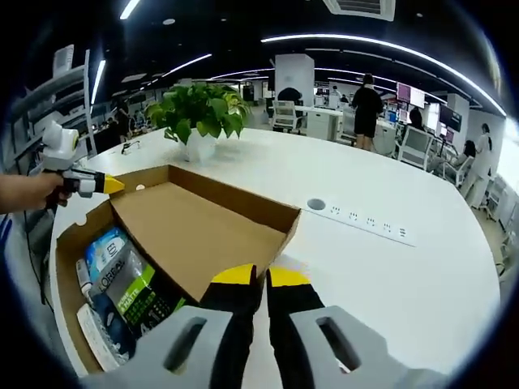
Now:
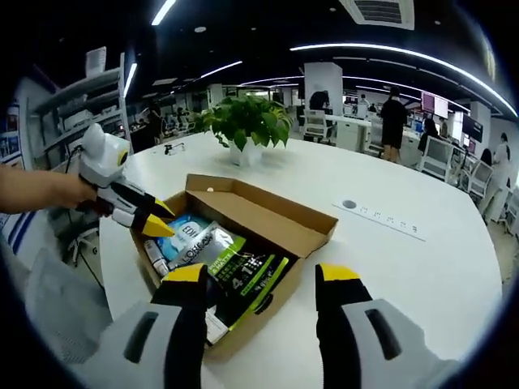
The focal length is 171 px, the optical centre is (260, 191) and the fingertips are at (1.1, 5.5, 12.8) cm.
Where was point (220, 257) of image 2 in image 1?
[128, 291]
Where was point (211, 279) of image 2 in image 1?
[121, 319]
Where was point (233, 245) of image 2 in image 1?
[143, 276]
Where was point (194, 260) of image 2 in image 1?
[108, 290]
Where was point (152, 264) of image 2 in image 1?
[81, 289]
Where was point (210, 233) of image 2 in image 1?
[124, 257]
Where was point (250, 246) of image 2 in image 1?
[159, 281]
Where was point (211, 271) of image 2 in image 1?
[121, 310]
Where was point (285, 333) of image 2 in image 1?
out of view
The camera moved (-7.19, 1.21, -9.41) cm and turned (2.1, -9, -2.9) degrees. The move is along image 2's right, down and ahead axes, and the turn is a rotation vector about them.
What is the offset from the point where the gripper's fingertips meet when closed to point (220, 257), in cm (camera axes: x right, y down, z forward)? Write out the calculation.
In image 1: (128, 291)
Lens distortion: too large to triangulate
Estimated depth ≈ 23.4 cm
Right of the camera ≈ -5.8 cm
Down from the camera ≈ 9.6 cm
Offset = (right, down, depth) - fingertips = (-5.8, 9.6, 23.4) - (1.1, 5.5, 12.8) = (-6.9, 4.1, 10.6) cm
Would the fingertips close on that exact spot? no
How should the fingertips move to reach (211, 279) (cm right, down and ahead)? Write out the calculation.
In image 1: (121, 319)
Lens distortion: too large to triangulate
Estimated depth ≈ 20.7 cm
Right of the camera ≈ -6.7 cm
Down from the camera ≈ 12.2 cm
Offset = (right, down, depth) - fingertips = (-6.7, 12.2, 20.7) - (1.1, 5.5, 12.8) = (-7.8, 6.7, 7.9) cm
Would the fingertips close on that exact spot? no
